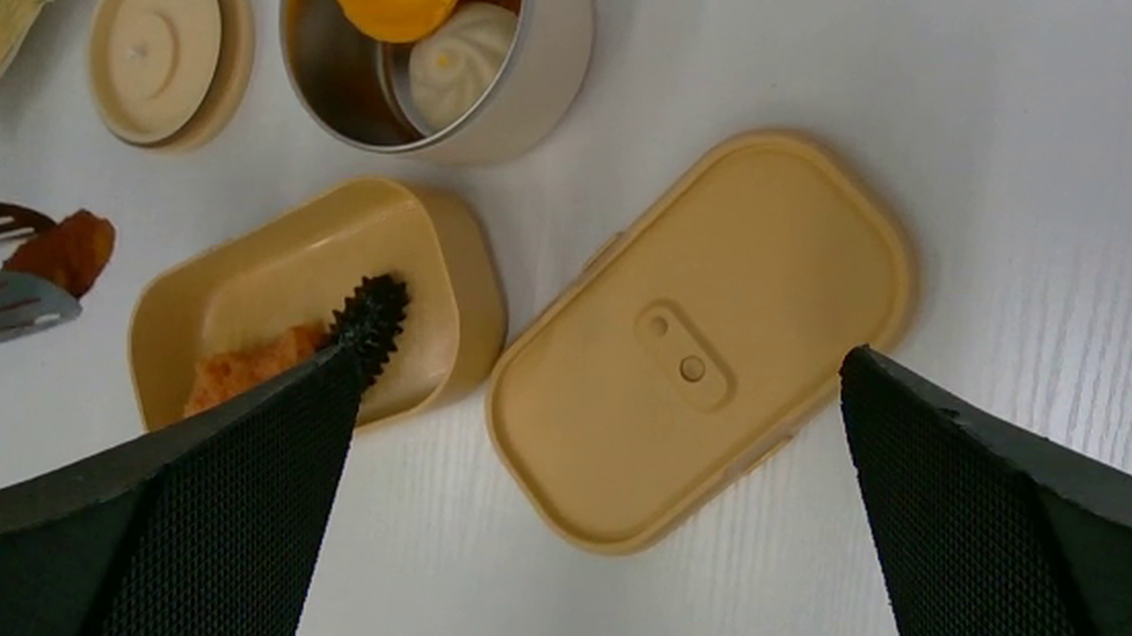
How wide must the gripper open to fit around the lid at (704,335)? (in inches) I'd say 3.9 inches.
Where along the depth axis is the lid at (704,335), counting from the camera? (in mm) Its depth is about 310 millimetres.
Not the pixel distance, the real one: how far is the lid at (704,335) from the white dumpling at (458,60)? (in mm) The distance is about 144 millimetres.
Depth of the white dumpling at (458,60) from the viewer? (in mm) Around 315 millimetres.
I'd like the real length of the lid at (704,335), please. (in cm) My estimate is 18.4 centimetres.
